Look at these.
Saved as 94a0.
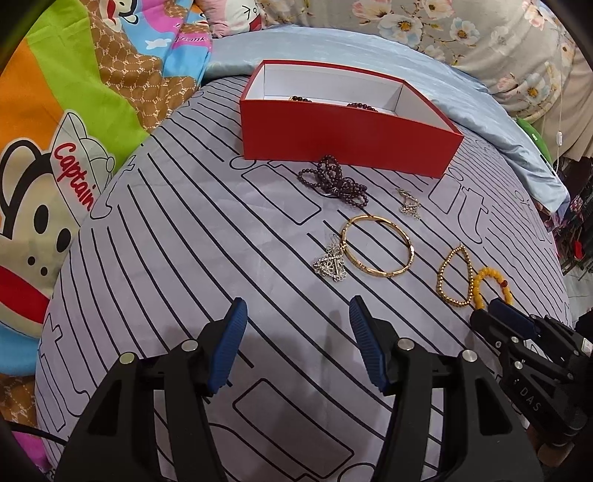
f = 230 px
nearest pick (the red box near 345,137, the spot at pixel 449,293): the spot at pixel 449,293
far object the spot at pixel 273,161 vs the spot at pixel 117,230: the spot at pixel 273,161
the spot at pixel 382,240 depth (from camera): 18 centimetres
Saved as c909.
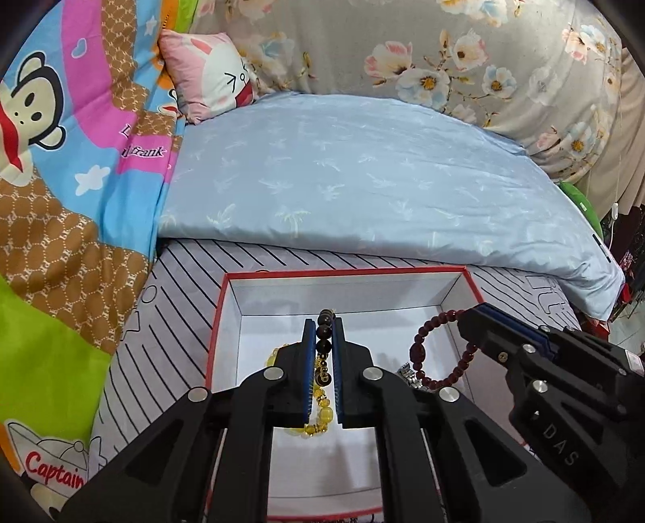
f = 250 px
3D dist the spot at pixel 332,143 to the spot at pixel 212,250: 33 centimetres
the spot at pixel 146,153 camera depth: 33 centimetres
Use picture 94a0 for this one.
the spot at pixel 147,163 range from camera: 20 centimetres
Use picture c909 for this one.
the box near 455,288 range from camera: 23 centimetres
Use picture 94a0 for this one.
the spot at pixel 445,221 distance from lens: 19 centimetres
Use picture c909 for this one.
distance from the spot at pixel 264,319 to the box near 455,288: 20 centimetres
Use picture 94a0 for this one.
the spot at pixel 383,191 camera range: 20 centimetres
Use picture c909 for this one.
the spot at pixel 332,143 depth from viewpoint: 48 centimetres
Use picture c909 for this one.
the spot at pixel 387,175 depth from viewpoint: 40 centimetres
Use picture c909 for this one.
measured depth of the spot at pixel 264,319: 24 centimetres
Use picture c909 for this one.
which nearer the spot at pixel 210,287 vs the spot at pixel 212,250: the spot at pixel 210,287
